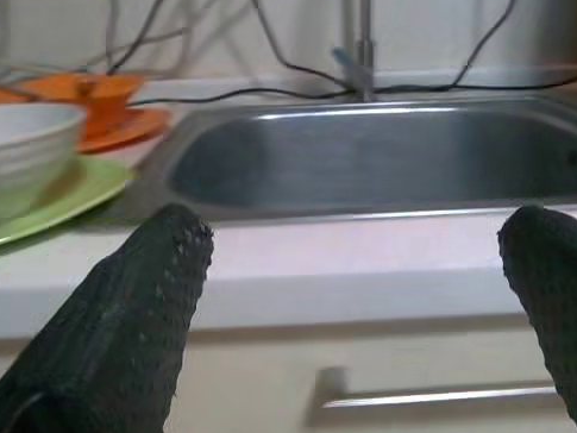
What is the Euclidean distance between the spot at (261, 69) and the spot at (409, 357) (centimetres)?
56.4 cm
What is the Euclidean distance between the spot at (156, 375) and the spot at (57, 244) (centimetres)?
27.8 cm
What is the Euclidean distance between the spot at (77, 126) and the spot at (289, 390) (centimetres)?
23.4 cm
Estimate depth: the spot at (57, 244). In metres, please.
0.323 m
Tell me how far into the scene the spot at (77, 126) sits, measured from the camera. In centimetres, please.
34.4 cm
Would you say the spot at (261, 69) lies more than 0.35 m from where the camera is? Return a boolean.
True
